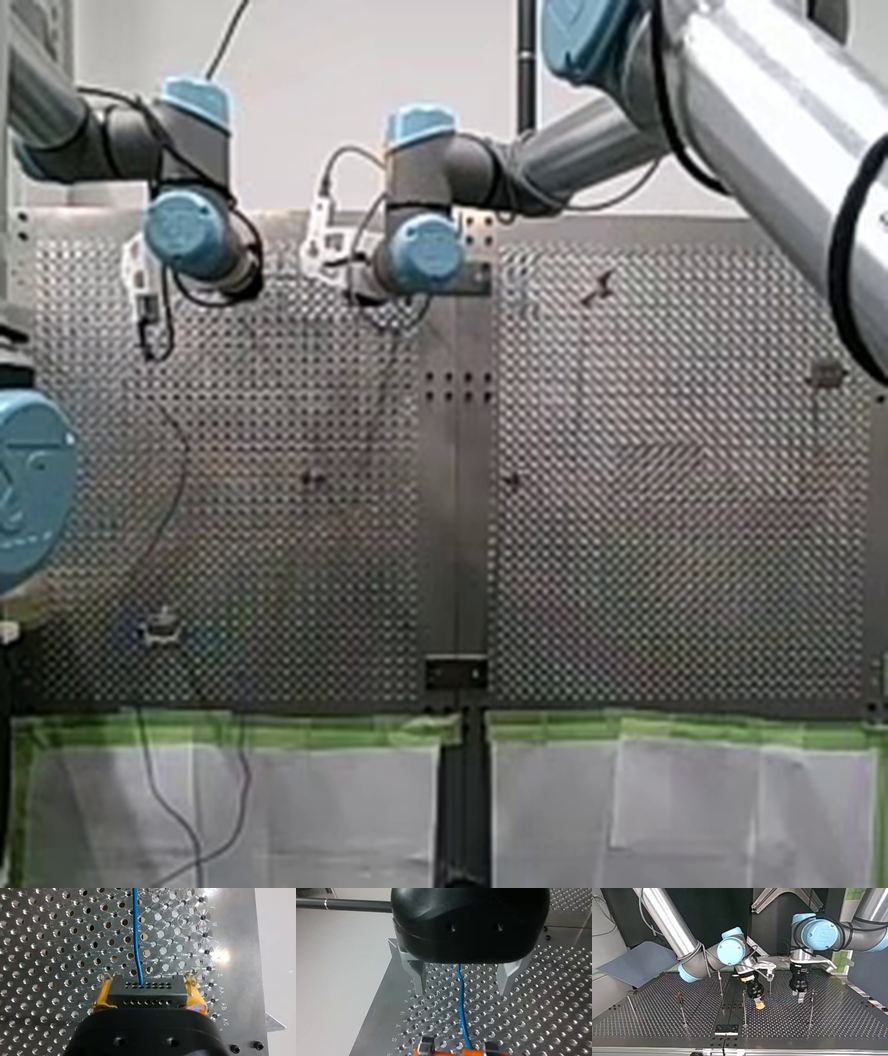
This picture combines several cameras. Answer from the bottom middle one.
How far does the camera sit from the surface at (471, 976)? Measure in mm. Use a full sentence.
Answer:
The range from the camera to the surface at (471, 976) is 344 mm.
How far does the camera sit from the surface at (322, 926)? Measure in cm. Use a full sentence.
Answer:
Looking through the camera, the surface at (322, 926) is about 165.9 cm away.
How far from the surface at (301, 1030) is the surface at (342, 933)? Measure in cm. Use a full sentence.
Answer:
In the real scene, the surface at (342, 933) and the surface at (301, 1030) are separated by 79.6 cm, point to point.
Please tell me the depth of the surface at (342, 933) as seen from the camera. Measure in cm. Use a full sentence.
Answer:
From the lens, the surface at (342, 933) is about 159.7 cm away.
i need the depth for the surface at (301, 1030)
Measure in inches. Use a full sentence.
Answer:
From the viewpoint of this photo, the surface at (301, 1030) is 42.5 in away.
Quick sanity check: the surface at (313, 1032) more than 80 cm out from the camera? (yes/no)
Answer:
Yes
